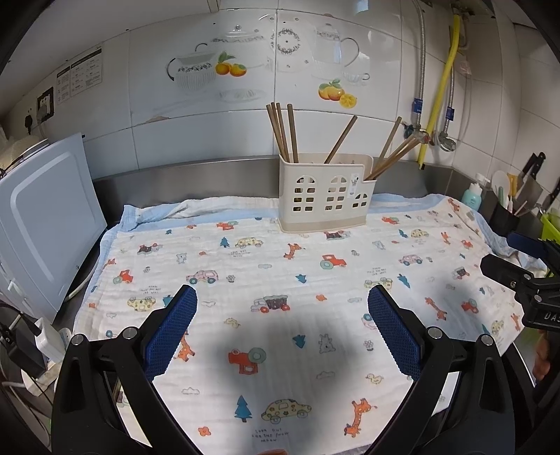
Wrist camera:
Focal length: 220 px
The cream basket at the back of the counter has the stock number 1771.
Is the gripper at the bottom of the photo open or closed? The gripper is open, with its two dark fingers spread apart.
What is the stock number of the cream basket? Stock number 1771
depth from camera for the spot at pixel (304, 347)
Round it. 23 cm
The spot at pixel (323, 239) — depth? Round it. 41 cm
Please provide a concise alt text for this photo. A robot gripper reaches over a counter covered with a cloth printed with cars, trees and giraffes, with a basket of sticks standing against a tiled wall.
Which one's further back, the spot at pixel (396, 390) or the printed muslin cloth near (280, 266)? The printed muslin cloth near (280, 266)
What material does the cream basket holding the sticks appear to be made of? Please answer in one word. Plastic
